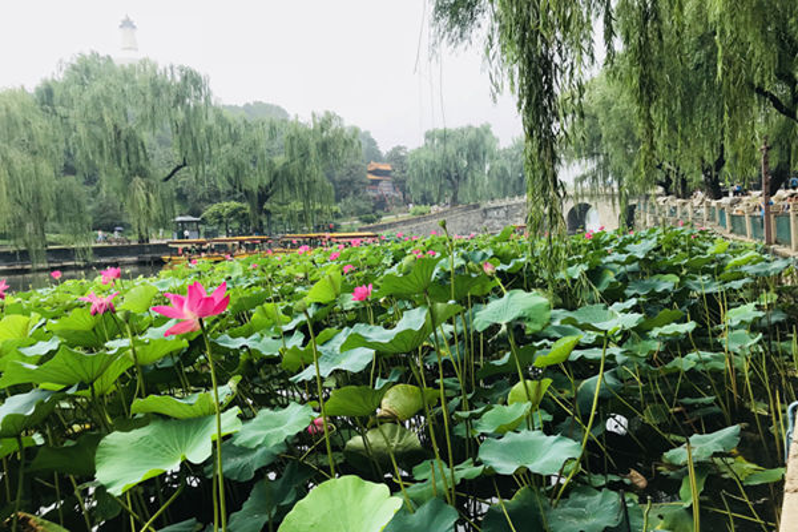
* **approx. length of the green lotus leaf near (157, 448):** 0.44m
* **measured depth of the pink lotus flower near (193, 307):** 1.76m
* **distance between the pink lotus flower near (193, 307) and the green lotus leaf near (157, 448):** 0.42m
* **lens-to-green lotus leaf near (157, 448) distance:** 1.73m
